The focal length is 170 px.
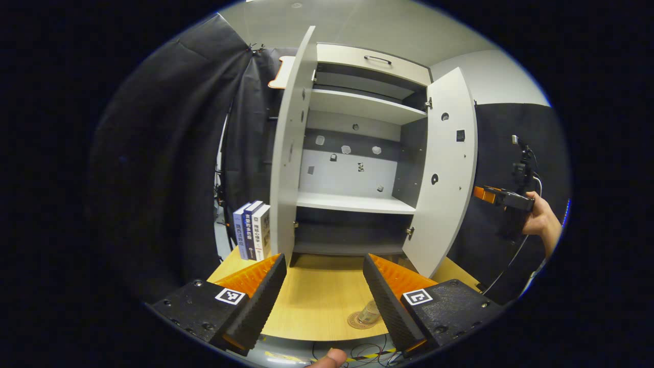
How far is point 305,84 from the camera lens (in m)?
0.337

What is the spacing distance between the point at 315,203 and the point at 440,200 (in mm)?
417

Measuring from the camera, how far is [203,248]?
2.149ft

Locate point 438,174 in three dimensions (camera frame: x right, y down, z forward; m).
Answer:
(0.373, -0.046, 0.450)

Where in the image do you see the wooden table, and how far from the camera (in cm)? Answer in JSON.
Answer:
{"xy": [317, 301], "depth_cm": 41.9}

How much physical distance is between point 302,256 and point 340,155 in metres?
0.577

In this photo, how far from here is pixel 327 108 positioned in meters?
0.664

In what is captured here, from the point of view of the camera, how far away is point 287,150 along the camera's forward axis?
301mm

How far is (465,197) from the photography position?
12.40 inches

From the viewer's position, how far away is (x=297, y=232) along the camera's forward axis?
678 mm

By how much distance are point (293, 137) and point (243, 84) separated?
2.469 feet

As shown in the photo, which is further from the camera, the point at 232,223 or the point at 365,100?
the point at 232,223

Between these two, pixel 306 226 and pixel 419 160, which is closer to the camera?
pixel 419 160

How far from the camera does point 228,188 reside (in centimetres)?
78.0

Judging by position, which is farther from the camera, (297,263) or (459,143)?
(297,263)

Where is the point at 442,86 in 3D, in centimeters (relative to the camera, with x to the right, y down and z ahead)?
(42.6, -41.6, 36.5)

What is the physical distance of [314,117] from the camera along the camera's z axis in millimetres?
726

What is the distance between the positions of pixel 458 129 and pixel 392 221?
1.876ft
